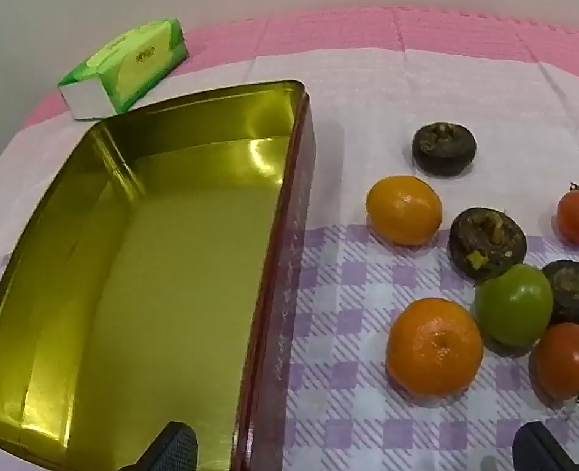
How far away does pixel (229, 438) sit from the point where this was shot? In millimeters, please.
151 mm from the camera.
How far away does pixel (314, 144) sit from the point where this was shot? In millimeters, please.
246 mm from the camera.
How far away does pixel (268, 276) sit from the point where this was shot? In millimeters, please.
142 mm from the camera.
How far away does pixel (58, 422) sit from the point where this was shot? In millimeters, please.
173 mm from the camera.
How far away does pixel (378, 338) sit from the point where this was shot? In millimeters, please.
166 mm from the camera.
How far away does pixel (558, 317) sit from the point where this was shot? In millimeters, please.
139 mm from the camera.
